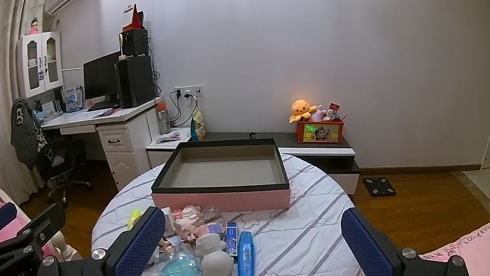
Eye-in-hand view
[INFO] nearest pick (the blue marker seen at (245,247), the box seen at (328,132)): The blue marker.
